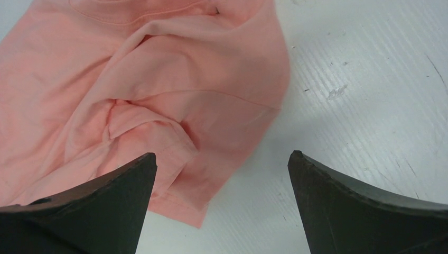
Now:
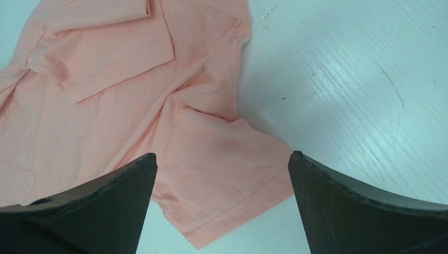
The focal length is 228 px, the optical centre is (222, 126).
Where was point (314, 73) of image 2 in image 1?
[347, 62]
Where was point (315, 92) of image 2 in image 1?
[346, 85]
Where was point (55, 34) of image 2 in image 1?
out of view
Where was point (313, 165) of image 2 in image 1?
on the gripper
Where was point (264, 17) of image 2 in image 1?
out of view
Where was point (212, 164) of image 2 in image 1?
[210, 164]
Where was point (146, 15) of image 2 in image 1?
out of view
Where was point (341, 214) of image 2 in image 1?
on the gripper
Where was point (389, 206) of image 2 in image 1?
on the gripper
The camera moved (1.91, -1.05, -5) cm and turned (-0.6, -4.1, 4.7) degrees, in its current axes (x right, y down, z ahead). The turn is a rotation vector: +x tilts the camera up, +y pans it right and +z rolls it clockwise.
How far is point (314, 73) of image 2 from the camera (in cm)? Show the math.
Same point in image 1: (347, 62)
Lens distortion: small
Corrected for the turn = (347, 62) rotated by (0.6, 4.1, -4.7) degrees = (363, 45)
Shift in x = 363 - 314 = 49 px
Pixels from centre = 363 - 222 = 141 px
Depth = (focal length * move right - pixels from centre * move ahead) / shift = (228 * 1.91 - 141 * (-5)) / 49 = (435.48 - (-705)) / 49 = 1140.48 / 49 = 23.3 cm
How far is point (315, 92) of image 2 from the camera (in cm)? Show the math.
Same point in image 1: (346, 85)
Lens distortion: small
Corrected for the turn = (346, 85) rotated by (0.6, 4.1, -4.7) degrees = (364, 70)
Shift in x = 364 - 315 = 49 px
Pixels from centre = 364 - 222 = 142 px
Depth = (focal length * move right - pixels from centre * move ahead) / shift = (228 * 1.91 - 142 * (-5)) / 49 = (435.48 - (-710)) / 49 = 1145.48 / 49 = 23.4 cm
